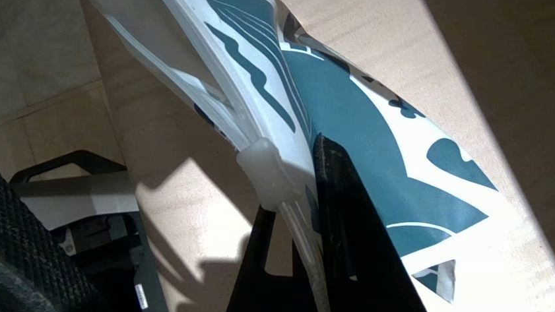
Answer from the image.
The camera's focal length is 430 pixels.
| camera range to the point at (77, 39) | 1123 millimeters. |
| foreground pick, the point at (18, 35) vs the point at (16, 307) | The point at (16, 307). |
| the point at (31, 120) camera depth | 1057 millimeters. |
